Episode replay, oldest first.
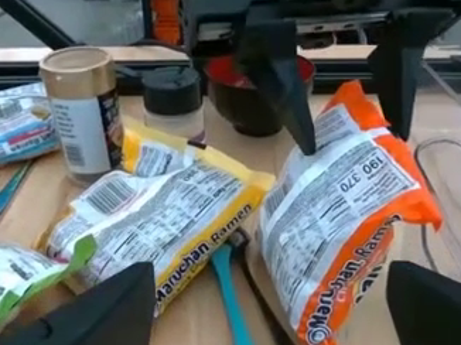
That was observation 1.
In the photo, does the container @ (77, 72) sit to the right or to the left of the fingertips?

left

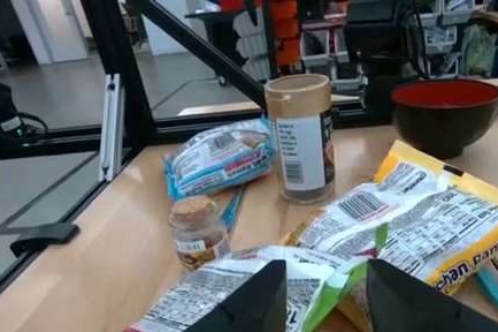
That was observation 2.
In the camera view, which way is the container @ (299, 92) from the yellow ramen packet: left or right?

left

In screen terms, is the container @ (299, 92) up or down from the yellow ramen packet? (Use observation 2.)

up

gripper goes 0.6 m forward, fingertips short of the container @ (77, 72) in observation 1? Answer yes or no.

no

